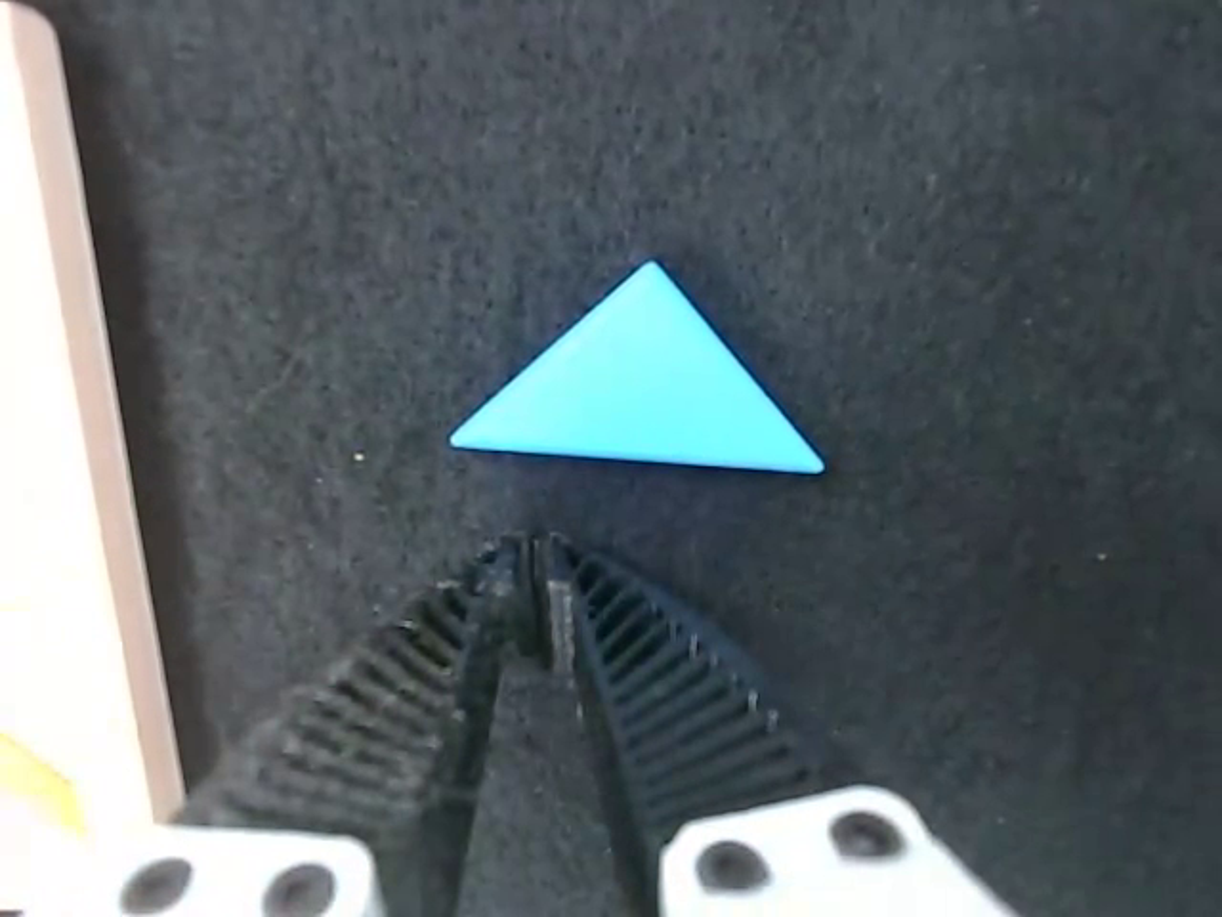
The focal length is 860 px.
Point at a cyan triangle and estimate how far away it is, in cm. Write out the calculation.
Location: (642, 381)
Edge pixels: (637, 459), (651, 263)
Apparent span = sqrt((651 - 637)^2 + (459 - 263)^2) = 196 px
Physical span ≈ 2.4 cm
Distance = focal length * physical span / apparent span = 860 * 2.4 / 196 = 10.5 cm
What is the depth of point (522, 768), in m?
0.131
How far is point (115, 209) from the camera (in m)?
0.114
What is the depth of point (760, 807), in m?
0.080
